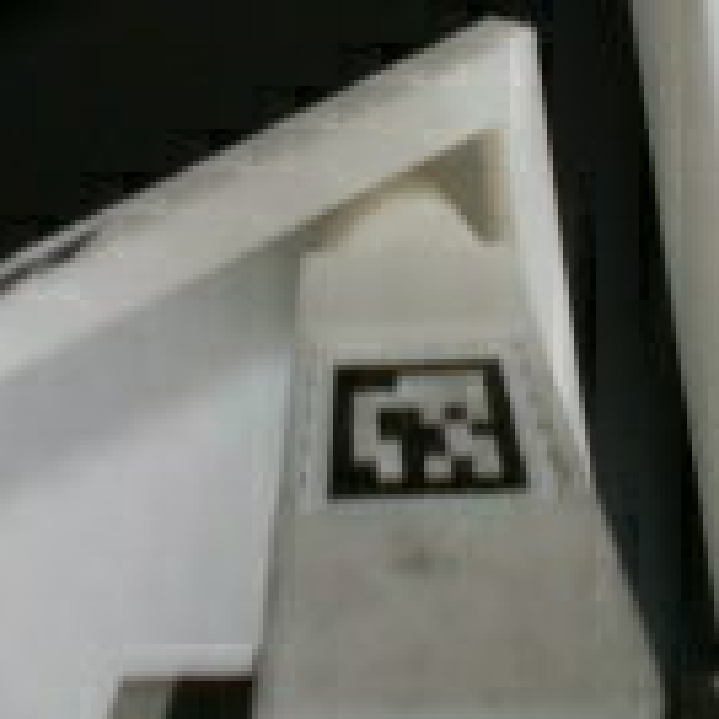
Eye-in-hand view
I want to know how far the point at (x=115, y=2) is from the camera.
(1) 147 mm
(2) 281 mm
(1) 147 mm

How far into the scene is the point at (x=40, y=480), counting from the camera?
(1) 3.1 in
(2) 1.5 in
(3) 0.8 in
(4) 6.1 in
(4) 6.1 in

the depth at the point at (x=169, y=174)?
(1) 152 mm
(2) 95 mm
(1) 152 mm

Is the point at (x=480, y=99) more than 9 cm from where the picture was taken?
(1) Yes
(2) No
(1) Yes

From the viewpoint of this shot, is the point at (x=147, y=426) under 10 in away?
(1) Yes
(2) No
(1) Yes

